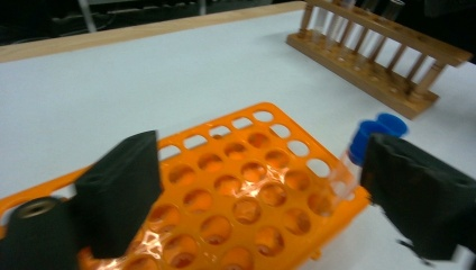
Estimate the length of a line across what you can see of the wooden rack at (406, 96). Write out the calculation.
Actual size ≈ 21.3 cm
Edges: (304, 14), (432, 82)
Size in pixels = sqrt((432 - 304)^2 + (82 - 14)^2) = 145 px
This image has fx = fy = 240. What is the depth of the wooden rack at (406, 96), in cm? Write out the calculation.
Depth = focal length * actual size / size in pixels = 240 * 21.3 / 145 = 35.3 cm
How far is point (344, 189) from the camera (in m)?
0.14
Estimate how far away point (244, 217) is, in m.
0.15
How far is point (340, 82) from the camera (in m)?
0.36
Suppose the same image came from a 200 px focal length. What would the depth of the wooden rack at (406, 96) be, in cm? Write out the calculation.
Depth = focal length * actual size / size in pixels = 200 * 21.3 / 145 = 29.4 cm
